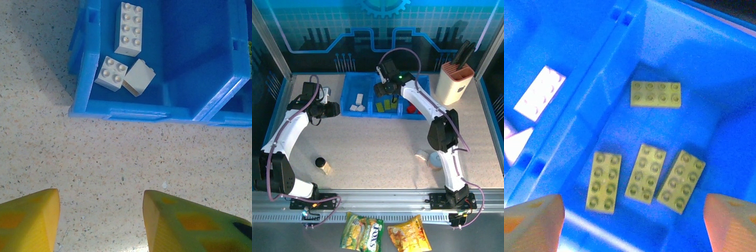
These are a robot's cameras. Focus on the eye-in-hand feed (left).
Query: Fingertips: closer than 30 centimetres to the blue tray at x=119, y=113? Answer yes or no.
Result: Yes.
